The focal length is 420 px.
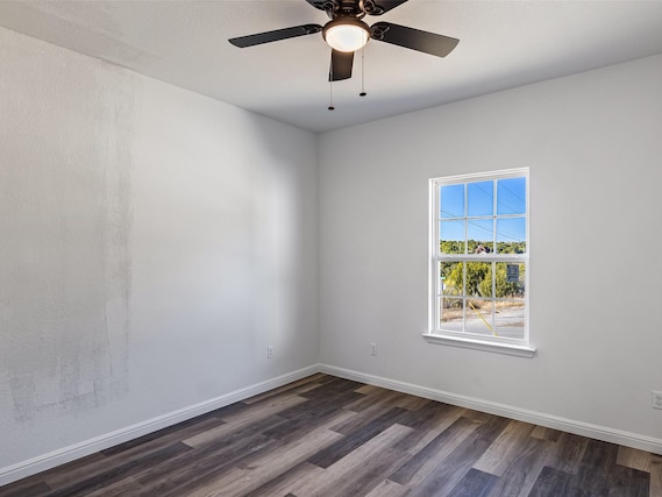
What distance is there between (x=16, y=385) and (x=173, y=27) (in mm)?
2339

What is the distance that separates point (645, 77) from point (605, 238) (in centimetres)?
113

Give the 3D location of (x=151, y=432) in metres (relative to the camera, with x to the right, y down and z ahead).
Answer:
(-1.36, 1.40, 3.21)

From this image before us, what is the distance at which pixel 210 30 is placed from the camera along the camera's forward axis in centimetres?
252

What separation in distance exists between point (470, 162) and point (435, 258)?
928 mm

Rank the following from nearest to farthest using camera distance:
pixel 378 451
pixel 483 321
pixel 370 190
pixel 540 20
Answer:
pixel 540 20
pixel 378 451
pixel 483 321
pixel 370 190

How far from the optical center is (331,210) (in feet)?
15.4

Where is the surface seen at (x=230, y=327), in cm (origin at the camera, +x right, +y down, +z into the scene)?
(-91, 72, 382)

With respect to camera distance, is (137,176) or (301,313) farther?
(301,313)

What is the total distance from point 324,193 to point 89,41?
2623mm

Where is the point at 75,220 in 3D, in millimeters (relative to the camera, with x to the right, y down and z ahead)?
(-1707, -186, 2822)

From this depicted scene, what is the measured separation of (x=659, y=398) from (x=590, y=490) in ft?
2.96

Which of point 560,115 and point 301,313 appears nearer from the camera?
point 560,115

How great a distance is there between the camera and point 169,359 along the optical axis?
3.35 m

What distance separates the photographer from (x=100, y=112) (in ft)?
9.68

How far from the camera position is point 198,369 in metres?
3.55

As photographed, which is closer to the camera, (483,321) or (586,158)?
(586,158)

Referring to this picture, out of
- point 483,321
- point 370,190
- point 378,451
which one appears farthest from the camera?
point 370,190

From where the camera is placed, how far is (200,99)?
3580 mm

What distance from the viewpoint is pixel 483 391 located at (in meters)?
3.58

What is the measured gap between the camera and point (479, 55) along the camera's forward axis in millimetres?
2815

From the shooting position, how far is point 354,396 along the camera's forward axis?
397 cm

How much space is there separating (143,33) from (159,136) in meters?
0.89
